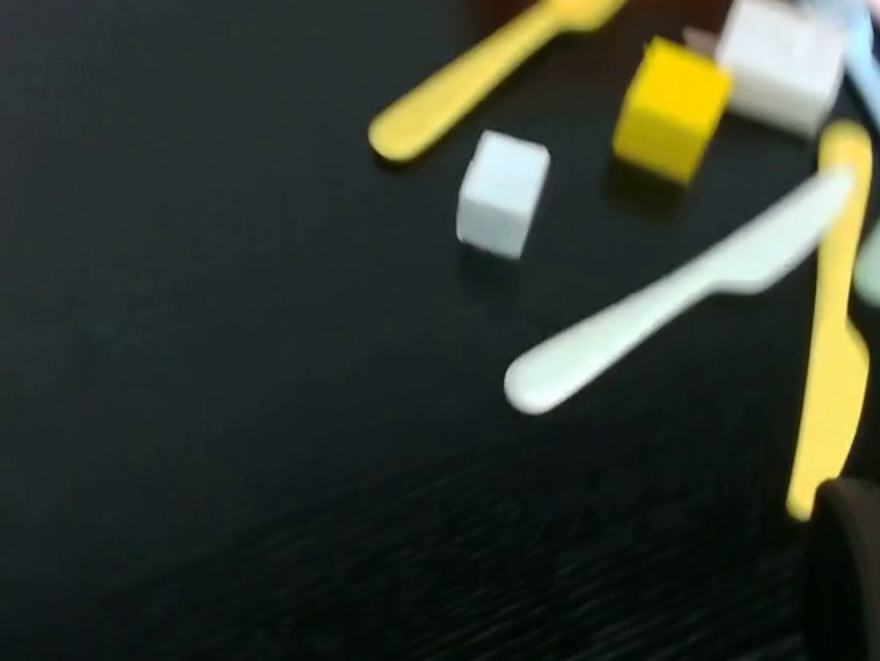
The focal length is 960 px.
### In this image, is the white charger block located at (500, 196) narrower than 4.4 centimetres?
Yes

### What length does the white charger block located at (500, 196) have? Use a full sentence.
From one end to the other, the white charger block located at (500, 196) is roughly 4.4 centimetres.

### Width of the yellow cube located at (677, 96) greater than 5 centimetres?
No

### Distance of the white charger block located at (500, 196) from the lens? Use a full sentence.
Measured from the camera, the white charger block located at (500, 196) is 36.0 centimetres away.

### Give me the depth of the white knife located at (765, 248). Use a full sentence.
The estimated depth of the white knife located at (765, 248) from the camera is 39.0 centimetres.

